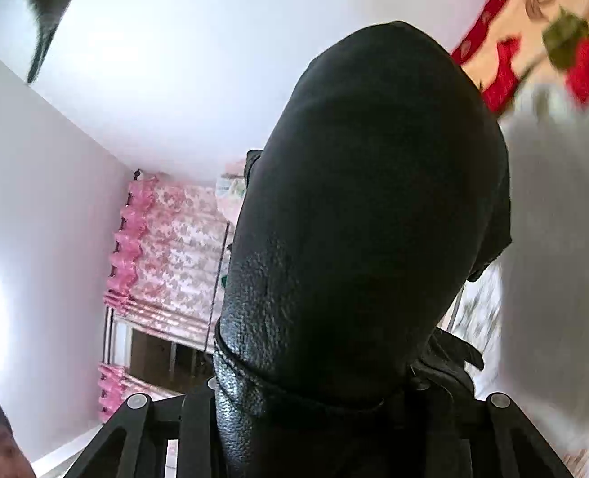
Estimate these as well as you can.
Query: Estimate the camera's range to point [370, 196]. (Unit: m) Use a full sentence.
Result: Along the camera's viewing axis, point [370, 196] is 0.07 m out.
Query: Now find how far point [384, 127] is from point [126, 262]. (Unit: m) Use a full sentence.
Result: The distance from point [126, 262] to point [384, 127] is 2.48 m.
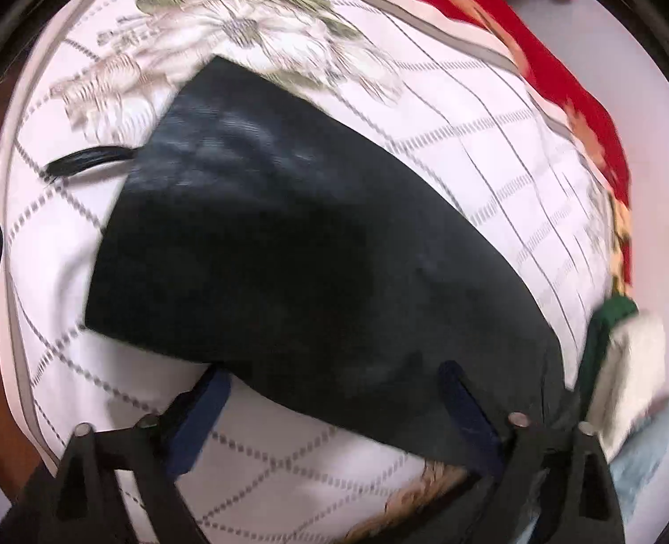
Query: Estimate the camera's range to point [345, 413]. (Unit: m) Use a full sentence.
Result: Along the camera's viewing axis, point [345, 413] is 0.12 m out.
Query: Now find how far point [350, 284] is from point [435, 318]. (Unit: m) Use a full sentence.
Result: The distance from point [435, 318] to point [350, 284] is 0.06 m.
